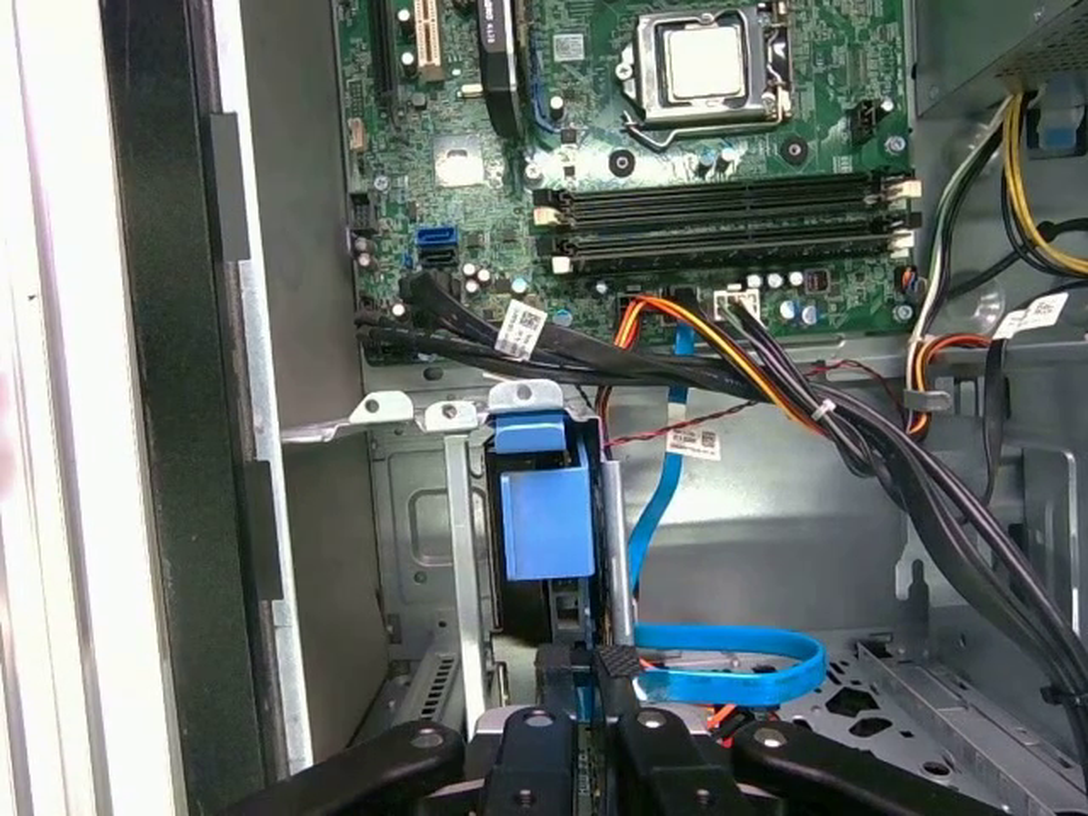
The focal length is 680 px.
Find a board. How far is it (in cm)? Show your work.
Location: (847, 41)
Edge pixels: (349, 169), (908, 169)
Size in the image = 908 - 349 = 559 px
Physical size: about 24.3 cm
Depth = focal length * physical size / size in the image = 680 * 24.3 / 559 = 29.6 cm
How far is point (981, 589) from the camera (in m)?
0.196
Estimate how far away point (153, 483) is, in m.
0.148
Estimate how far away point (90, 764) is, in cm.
33.6
